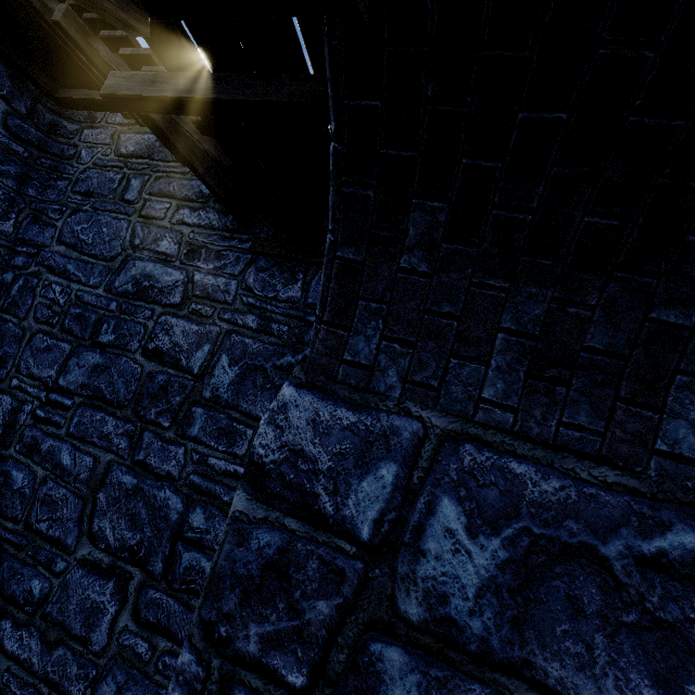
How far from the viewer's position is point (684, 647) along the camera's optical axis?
1.24 m

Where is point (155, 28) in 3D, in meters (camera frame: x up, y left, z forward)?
(1.51, 0.91, 1.65)

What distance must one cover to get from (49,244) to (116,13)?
4.85 m

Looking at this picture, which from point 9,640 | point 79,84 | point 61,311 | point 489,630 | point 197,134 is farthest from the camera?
point 79,84

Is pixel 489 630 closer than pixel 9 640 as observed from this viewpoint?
Yes

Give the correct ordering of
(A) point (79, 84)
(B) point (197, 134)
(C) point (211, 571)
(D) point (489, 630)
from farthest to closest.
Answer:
(A) point (79, 84)
(B) point (197, 134)
(C) point (211, 571)
(D) point (489, 630)

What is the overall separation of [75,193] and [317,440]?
5704 millimetres

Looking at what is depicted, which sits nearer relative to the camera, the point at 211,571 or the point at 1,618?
the point at 211,571

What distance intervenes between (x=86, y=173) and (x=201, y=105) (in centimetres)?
469

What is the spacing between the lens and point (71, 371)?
4.24m

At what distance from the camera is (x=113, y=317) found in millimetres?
4305

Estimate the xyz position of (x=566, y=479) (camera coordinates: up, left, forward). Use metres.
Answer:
(-0.55, -0.91, 1.45)

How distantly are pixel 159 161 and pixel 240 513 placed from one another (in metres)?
5.03

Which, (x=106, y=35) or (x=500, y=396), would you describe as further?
(x=106, y=35)

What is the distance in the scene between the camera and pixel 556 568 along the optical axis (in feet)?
4.53

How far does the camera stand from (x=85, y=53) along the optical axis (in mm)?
3295

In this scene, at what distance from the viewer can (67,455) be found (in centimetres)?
396

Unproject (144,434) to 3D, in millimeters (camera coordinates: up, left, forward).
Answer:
(-956, 2214, 3799)

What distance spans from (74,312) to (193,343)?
189cm

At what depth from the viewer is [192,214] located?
4.43 metres

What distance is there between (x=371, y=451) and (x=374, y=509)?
26cm

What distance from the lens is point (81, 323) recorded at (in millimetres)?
4398

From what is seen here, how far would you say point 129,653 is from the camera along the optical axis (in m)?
3.26
